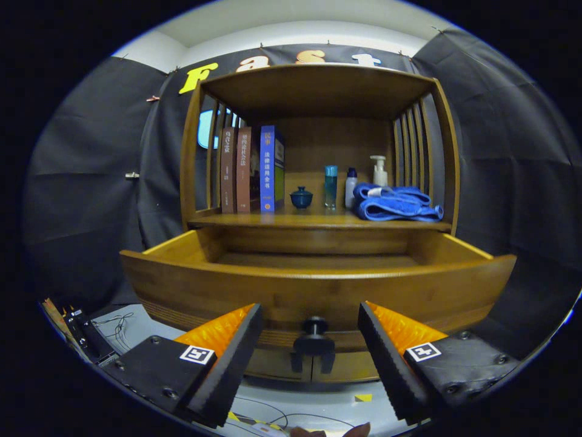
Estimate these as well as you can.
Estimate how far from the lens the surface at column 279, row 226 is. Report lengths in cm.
36.0 centimeters
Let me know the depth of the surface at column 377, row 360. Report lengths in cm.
7.3 centimeters
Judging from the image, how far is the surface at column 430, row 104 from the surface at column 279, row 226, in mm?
1144 millimeters
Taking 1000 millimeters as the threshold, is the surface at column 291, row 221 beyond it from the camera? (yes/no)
No
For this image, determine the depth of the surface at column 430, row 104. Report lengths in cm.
71.5 centimeters
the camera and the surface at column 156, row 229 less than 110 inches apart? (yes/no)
Yes
